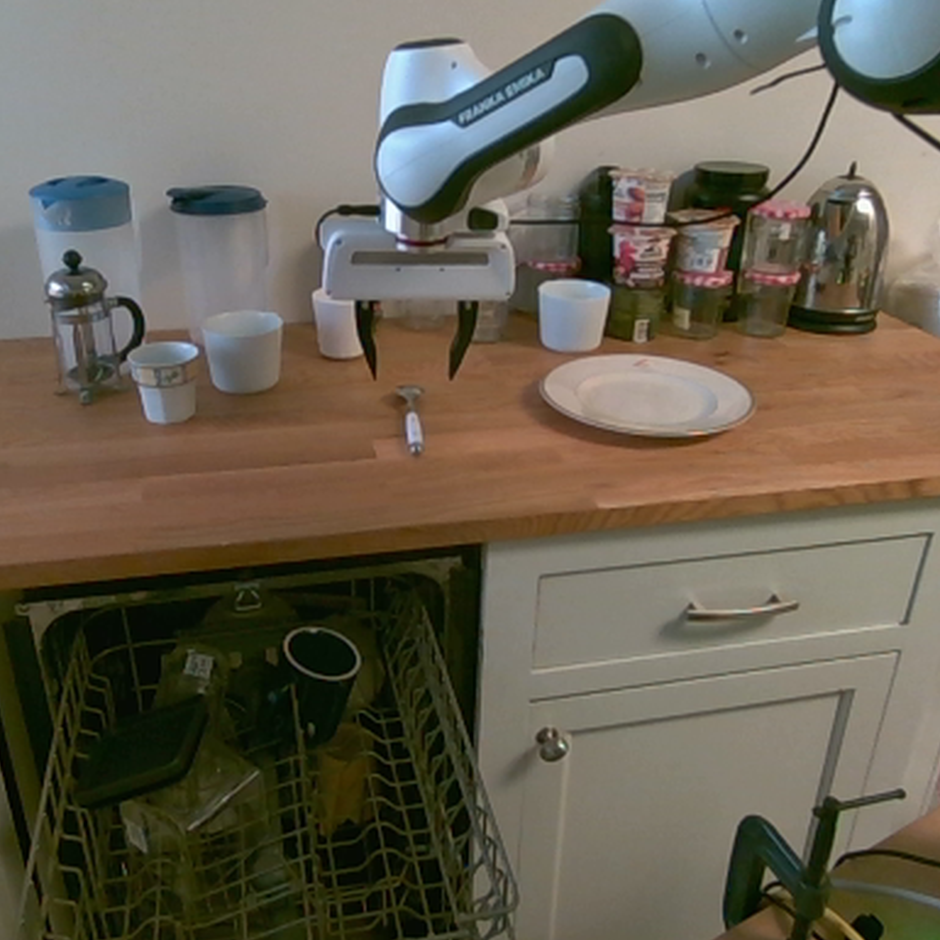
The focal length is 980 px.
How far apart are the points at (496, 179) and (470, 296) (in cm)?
19.7
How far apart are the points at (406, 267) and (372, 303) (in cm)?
5.6
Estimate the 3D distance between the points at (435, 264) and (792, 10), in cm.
44.0
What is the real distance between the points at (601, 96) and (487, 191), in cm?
16.1
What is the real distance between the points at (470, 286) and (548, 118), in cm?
30.3
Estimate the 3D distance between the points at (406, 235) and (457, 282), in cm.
8.3
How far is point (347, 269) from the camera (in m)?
1.00
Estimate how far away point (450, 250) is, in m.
1.00
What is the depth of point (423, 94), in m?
0.89
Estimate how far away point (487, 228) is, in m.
0.97
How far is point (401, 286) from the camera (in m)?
1.01
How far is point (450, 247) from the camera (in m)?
0.99
